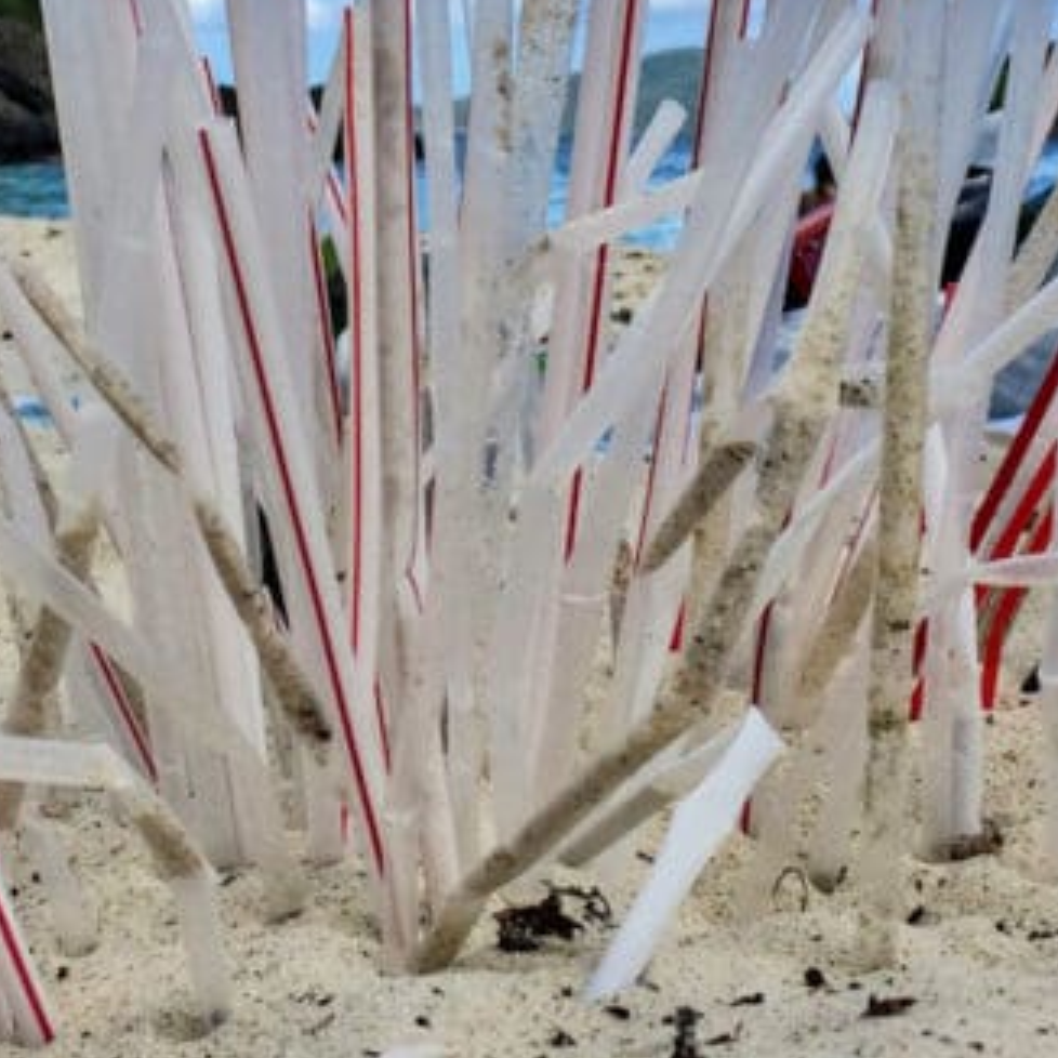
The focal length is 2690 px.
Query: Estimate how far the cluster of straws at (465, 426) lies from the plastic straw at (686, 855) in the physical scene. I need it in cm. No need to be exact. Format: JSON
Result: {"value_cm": 8}
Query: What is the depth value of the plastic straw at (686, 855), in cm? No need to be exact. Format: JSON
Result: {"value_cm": 40}
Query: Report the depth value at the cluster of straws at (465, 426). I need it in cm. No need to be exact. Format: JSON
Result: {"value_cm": 45}
